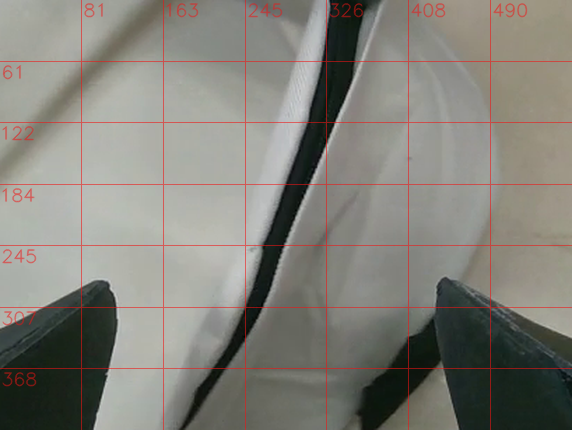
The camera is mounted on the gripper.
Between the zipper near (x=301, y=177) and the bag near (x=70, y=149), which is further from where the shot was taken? The bag
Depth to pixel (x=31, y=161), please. Approx. 9.7 in
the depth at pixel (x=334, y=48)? Approx. 6.8 in
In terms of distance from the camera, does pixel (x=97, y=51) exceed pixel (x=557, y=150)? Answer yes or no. No
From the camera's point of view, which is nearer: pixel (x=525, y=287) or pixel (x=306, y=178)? Pixel (x=306, y=178)
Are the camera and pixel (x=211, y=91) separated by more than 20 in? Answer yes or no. No
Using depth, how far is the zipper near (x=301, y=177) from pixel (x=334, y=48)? Approx. 1.7 in
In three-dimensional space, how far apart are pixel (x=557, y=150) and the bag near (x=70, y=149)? Approx. 9.8 in
